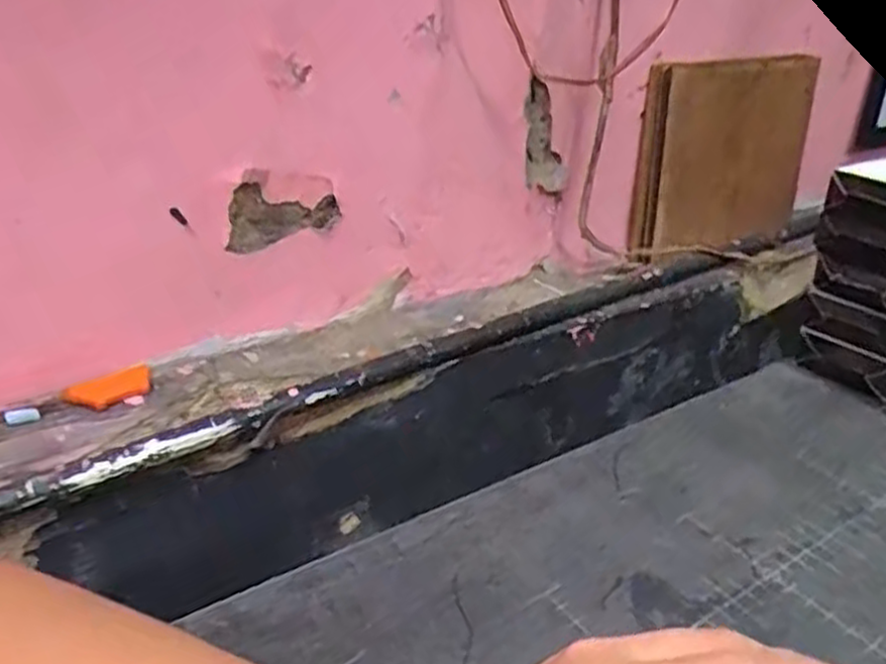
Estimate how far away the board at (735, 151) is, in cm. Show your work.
Edges: (723, 60), (723, 246)
True size ≈ 24.9 cm
Size in pixels = 246 - 60 = 186 px
Focal length ≈ 780 px
Distance from the camera = focal length * true size / size in pixels = 780 * 24.9 / 186 = 104.4 cm
